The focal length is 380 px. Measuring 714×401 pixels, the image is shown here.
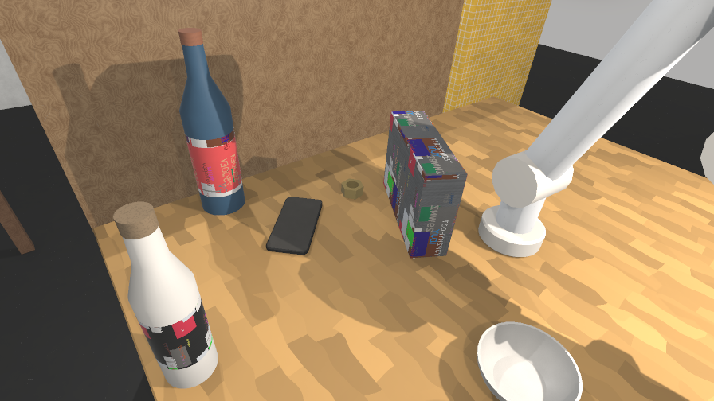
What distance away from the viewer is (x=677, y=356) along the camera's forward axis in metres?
0.495

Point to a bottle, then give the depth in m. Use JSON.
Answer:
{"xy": [166, 300], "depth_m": 0.351}

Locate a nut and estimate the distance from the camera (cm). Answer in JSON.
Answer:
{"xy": [352, 188], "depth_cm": 73.1}

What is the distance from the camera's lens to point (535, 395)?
1.444 ft

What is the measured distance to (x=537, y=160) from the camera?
0.542 meters

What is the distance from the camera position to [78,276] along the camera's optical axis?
1.372 meters

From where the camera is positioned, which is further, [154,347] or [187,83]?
[187,83]

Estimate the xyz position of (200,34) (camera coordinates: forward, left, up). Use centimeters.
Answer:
(53.3, 21.9, 23.2)

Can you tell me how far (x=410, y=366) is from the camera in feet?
1.530

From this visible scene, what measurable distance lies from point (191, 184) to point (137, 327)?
49.5 cm

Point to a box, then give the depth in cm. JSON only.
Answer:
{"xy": [422, 183], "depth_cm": 53.2}

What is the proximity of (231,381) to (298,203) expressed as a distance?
0.337m

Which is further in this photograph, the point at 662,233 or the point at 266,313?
the point at 662,233

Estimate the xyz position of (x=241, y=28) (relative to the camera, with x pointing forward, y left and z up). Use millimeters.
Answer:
(818, 249, 370)

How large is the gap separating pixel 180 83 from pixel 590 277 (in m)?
0.846

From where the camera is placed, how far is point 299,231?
644mm

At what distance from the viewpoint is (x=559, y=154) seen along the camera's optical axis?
1.696 feet

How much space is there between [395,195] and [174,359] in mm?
428

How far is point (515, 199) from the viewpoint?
0.579 meters

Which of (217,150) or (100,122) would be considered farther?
(100,122)
